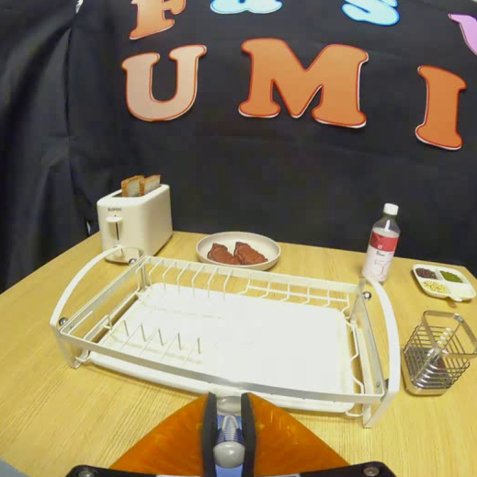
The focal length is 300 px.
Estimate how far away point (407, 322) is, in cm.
45.4
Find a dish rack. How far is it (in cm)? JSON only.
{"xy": [223, 331], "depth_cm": 42.4}
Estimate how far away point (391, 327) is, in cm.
26.4
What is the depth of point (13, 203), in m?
0.721
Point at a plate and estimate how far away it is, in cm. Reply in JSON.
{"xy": [265, 245], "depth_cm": 71.5}
